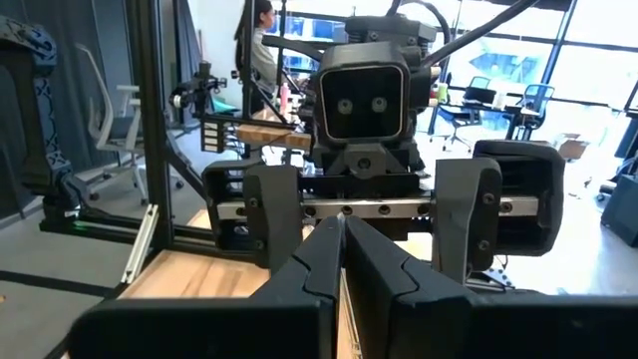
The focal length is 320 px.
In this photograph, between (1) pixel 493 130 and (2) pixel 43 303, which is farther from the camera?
(1) pixel 493 130

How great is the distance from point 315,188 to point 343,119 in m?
0.042

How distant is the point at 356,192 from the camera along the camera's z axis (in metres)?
0.177

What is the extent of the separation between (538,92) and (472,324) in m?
5.423

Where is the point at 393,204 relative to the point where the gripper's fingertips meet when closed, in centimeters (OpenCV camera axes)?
(2.9, -0.4, 5.8)

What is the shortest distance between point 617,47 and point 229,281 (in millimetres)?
5541

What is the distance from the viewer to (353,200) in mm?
175

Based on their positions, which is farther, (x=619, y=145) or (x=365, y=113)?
(x=619, y=145)

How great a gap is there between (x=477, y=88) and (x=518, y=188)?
15.671 ft

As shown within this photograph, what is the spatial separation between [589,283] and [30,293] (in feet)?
11.036

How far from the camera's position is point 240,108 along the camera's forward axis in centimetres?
194.8

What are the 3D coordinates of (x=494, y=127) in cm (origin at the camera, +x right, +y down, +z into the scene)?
(249.2, -69.2, 451.6)

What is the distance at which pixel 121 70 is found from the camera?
9.655 ft

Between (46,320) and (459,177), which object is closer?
(459,177)

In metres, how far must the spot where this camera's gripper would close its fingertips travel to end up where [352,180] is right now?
0.069

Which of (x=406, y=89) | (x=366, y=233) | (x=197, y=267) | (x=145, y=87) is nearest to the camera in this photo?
(x=366, y=233)

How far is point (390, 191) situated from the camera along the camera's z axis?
6.84 inches

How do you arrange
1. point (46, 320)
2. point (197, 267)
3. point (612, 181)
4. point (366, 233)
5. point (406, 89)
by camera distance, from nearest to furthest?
point (366, 233) < point (406, 89) < point (197, 267) < point (46, 320) < point (612, 181)

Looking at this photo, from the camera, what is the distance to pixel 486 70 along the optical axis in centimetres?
448.5

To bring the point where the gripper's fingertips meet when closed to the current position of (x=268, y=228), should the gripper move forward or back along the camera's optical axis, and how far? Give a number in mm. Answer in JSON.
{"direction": "forward", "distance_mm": 55}

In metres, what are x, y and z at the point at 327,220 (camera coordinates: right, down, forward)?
(0.003, 0.014, 0.101)

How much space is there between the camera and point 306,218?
6.81 inches

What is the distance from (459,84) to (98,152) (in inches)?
176.66

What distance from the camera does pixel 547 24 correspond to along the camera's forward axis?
4.177m

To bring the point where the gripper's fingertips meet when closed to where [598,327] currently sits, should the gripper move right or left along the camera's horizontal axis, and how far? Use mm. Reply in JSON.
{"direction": "right", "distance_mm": 20}

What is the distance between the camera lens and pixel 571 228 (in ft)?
9.721

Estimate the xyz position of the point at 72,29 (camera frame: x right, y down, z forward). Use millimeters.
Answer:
(-1919, -1153, 2519)
